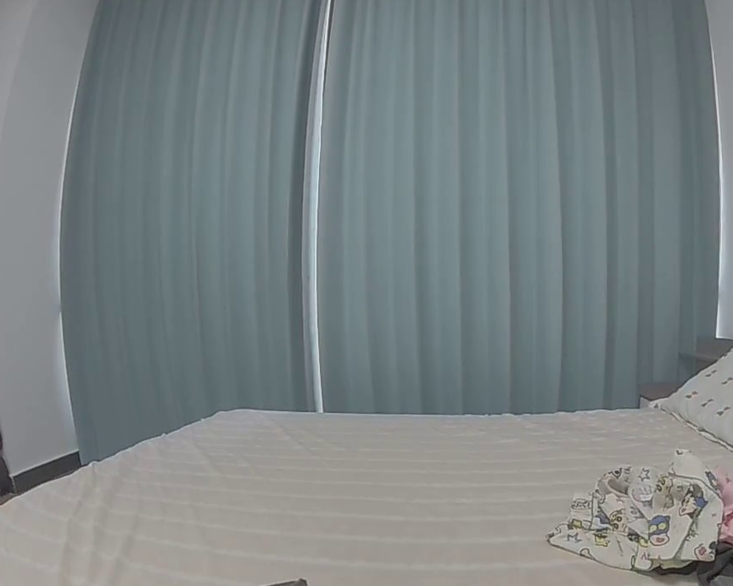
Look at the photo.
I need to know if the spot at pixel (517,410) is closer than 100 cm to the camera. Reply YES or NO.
NO
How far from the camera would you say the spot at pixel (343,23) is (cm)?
202.8 cm
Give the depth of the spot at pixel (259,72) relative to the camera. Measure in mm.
2133 mm
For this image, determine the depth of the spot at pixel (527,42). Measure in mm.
1792 mm
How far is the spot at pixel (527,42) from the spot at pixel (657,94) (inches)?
24.6 in
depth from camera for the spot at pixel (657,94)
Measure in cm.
162.2 cm
